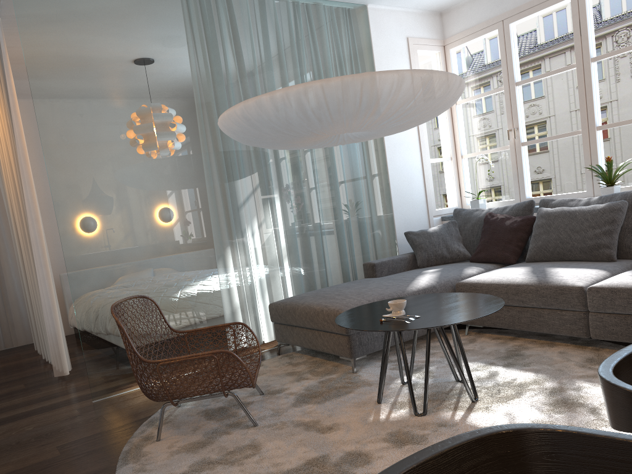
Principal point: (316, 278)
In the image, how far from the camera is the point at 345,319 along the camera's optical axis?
279 cm

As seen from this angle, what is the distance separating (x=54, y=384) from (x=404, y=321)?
10.0ft

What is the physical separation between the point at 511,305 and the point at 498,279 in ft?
0.67

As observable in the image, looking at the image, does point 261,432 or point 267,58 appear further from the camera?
point 267,58

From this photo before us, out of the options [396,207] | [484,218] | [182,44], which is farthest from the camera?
[396,207]

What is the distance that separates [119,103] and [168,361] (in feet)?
6.62

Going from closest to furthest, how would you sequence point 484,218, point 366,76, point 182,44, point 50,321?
point 366,76, point 182,44, point 50,321, point 484,218

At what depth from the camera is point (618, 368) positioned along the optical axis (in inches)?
40.9

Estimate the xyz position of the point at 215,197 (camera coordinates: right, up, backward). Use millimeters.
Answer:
(-753, 602, -4095)

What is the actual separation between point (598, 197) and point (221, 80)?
289cm

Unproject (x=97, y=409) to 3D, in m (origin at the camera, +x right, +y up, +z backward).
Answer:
(-1.39, -0.83, -3.46)

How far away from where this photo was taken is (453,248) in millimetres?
4626

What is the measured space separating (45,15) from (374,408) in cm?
313

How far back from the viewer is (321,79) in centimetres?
259

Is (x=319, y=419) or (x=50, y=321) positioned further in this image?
(x=50, y=321)

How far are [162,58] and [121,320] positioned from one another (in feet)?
6.66

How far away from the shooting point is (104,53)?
3632 mm

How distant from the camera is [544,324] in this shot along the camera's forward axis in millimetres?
3336

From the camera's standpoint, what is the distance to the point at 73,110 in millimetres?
3534

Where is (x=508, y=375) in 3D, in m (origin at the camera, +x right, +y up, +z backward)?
(1.05, -0.53, -2.97)

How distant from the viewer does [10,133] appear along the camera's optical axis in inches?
169

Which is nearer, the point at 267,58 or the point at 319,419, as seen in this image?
the point at 319,419

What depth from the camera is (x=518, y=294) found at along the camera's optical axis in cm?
345
